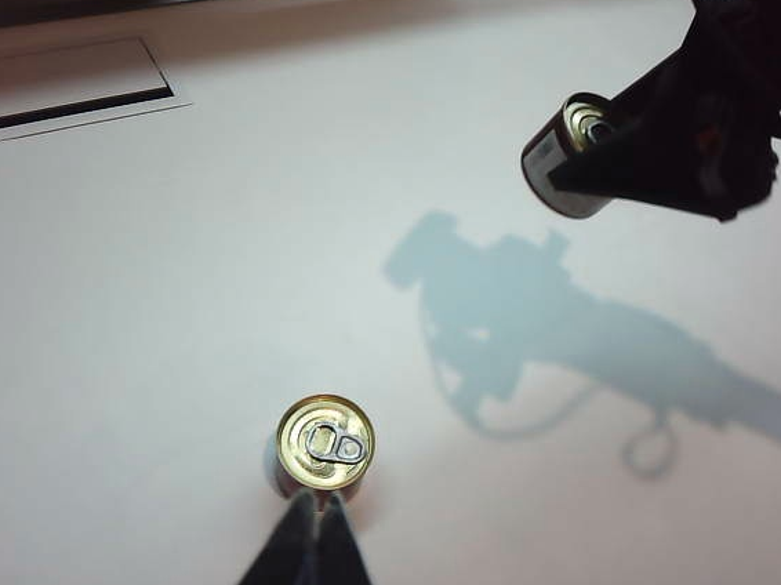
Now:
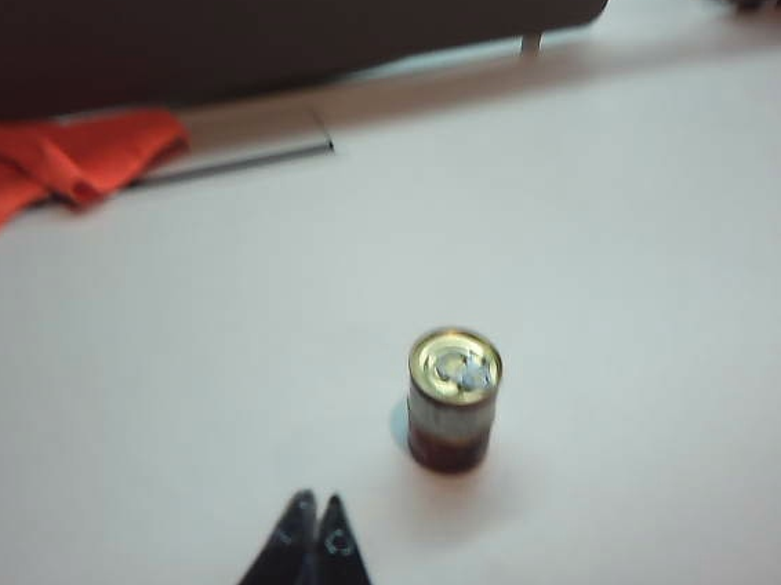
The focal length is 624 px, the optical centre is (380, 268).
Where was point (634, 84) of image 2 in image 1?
[504, 28]
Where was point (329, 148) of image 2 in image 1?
[164, 93]
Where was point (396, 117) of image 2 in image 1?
[248, 55]
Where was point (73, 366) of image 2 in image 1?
out of view
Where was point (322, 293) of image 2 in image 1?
[165, 292]
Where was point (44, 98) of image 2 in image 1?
out of view
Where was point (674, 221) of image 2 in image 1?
hidden
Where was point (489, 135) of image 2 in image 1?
[354, 85]
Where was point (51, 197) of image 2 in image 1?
out of view
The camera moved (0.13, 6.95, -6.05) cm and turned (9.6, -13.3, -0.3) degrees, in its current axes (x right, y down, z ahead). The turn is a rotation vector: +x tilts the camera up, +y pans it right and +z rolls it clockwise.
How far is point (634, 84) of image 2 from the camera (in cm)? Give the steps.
Match in image 1: (504, 28)
Lens distortion: small
Corrected for the turn = (504, 28) rotated by (-9.6, 13.3, 0.3) degrees = (655, 130)
Parallax in y = 130 - 84 = 46 px
Pixels from centre = 130 - 268 = -138 px
Depth = (focal length * move down - pixels from centre * move ahead) / parallax = (624 * 6.95 - (-138) * (-6.05)) / 46 = (4336.8 - 834.9) / 46 = 3501.9 / 46 = 76.1 cm
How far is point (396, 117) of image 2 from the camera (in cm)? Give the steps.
Match in image 1: (248, 55)
Lens distortion: small
Corrected for the turn = (248, 55) rotated by (-9.6, 13.3, 0.3) degrees = (398, 170)
Parallax in y = 170 - 117 = 53 px
Pixels from centre = 170 - 268 = -98 px
Depth = (focal length * move down - pixels from centre * move ahead) / parallax = (624 * 6.95 - (-98) * (-6.05)) / 53 = (4336.8 - 592.9) / 53 = 3743.9 / 53 = 70.6 cm
